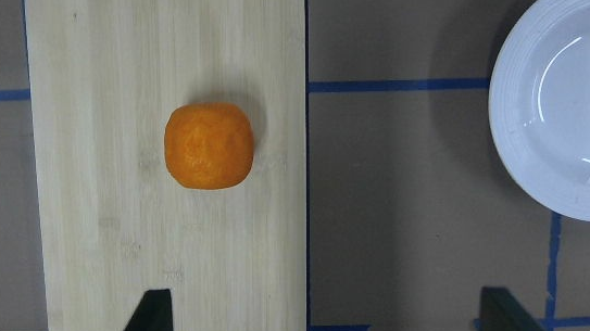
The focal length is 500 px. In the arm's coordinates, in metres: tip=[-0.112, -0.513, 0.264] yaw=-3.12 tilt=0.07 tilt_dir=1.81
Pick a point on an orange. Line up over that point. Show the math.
Orange: at (208, 140)
Spot straight below the gripper: (292, 136)
Offset right in the picture ≈ -0.062 m
Offset up in the picture ≈ 0.009 m
Picture right, in the arm's axes = (cos(yaw), sin(yaw)) = (cos(-3.12), sin(-3.12)) = (-1.000, -0.022)
Picture up, in the arm's axes = (-sin(yaw), cos(yaw)) = (0.022, -1.000)
Move = offset right × picture right + offset up × picture up = -0.062 × (-1.000, -0.022) + 0.009 × (0.022, -1.000) = (0.062, -0.008) m
Target = tip + move = (-0.112, -0.513) + (0.062, -0.008) = (-0.050, -0.521) m
Length of the move = √(0.062² + (-0.008)²) = 0.063 m
Lined up already (within 0.02 m)? 0.063 ≥ 0.02, so no
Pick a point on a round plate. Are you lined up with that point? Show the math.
Round plate: at (557, 89)
Spot straight below the gripper: (292, 136)
Offset right in the picture ≈ 0.215 m
Offset up in the picture ≈ 0.035 m
Picture right, in the arm's axes = (cos(yaw), sin(yaw)) = (cos(-3.12), sin(-3.12)) = (-1.000, -0.022)
Picture up, in the arm's axes = (-sin(yaw), cos(yaw)) = (0.022, -1.000)
Move = offset right × picture right + offset up × picture up = 0.215 × (-1.000, -0.022) + 0.035 × (0.022, -1.000) = (-0.214, -0.040) m
Target = tip + move = (-0.112, -0.513) + (-0.214, -0.040) = (-0.326, -0.553) m
Length of the move = √((-0.214)² + (-0.040)²) = 0.218 m
Lined up (within 0.02 m)? 0.218 ≥ 0.02, so no
